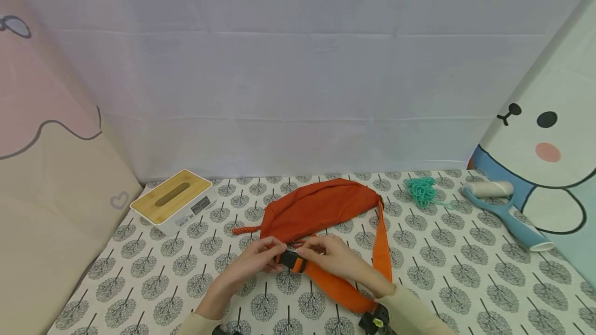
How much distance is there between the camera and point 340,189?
568mm

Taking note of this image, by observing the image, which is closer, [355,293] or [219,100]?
[355,293]

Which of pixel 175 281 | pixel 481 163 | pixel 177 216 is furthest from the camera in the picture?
pixel 481 163

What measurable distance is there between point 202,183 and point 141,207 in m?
0.14

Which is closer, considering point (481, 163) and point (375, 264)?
point (375, 264)

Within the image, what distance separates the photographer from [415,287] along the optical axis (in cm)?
42.9

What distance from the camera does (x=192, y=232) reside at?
531 millimetres

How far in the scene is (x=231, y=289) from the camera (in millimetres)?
349

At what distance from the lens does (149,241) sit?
51.5cm

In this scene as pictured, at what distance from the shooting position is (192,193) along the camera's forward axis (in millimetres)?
546

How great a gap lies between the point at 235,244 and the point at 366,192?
0.35 metres

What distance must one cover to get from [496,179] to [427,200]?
0.24 m

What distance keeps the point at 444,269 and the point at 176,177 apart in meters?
0.67

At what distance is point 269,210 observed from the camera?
1.714ft

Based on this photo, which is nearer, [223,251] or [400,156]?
[223,251]

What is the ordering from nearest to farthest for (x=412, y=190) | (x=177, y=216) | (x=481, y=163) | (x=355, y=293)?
1. (x=355, y=293)
2. (x=177, y=216)
3. (x=412, y=190)
4. (x=481, y=163)

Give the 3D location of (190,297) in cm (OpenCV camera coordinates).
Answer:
(-20.7, 27.5, 42.4)

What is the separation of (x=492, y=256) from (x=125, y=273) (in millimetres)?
769

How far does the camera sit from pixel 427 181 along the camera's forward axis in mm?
572

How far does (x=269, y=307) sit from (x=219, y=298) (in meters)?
0.12

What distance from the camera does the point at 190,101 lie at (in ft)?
1.57

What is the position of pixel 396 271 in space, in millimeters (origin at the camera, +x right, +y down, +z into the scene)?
(198, 237, 454)

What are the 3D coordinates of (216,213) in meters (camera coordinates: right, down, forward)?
(-0.213, 0.132, 0.572)
